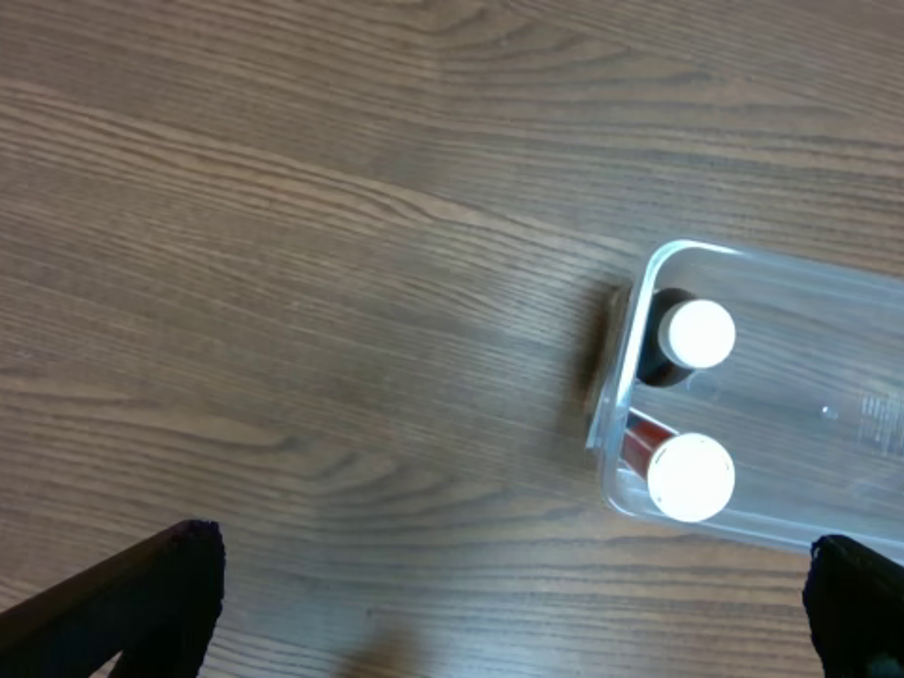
1. From the fingertips, how far forward (along the gripper axis) is the container at (876, 407)?
26 cm
2. From the fingertips, how far forward (along the gripper axis) is the white cap at (692, 471)?
12 cm
3. Which direction and how far sideways to align the fingertips with the white cap at (692, 471)?
right 7 cm
4. Which direction, left or right, aligns the end effector with the container at (876, 407)?
right
